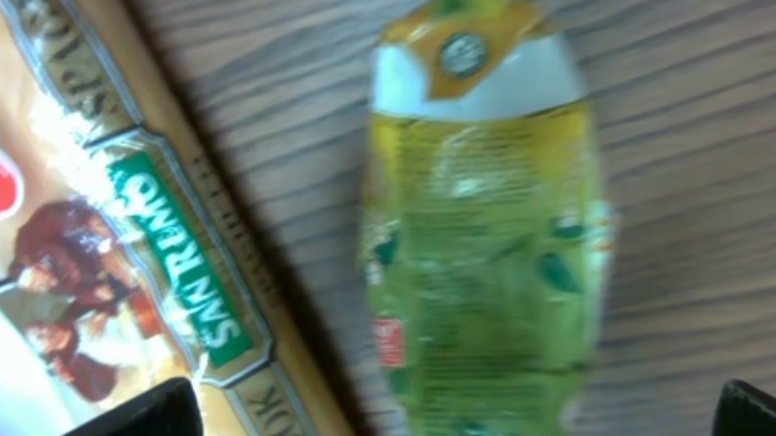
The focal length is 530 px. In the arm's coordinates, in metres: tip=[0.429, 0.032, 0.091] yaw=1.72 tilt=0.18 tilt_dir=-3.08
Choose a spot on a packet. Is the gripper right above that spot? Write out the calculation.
Packet: at (486, 222)
Spot straight below the gripper: (451, 296)
Gap right in the image ~ 0.009 m
Gap up in the image ~ 0.020 m
Image right, in the arm's axes = (cos(yaw), sin(yaw)) = (cos(1.72), sin(1.72)) = (-0.149, 0.989)
Image up, in the arm's axes = (-sin(yaw), cos(yaw)) = (-0.989, -0.149)
Move = gap right * image right + gap up * image up = 0.009 * (-0.149, 0.989) + 0.020 * (-0.989, -0.149) = (-0.021, 0.006) m
Goal = tip + move = (0.429, 0.032) + (-0.021, 0.006) = (0.408, 0.038) m
Distance to move = sqrt((-0.021)**2 + 0.006**2) = 0.022 m
Lined up (within 0.02 m)? 0.022 >= 0.02, so no
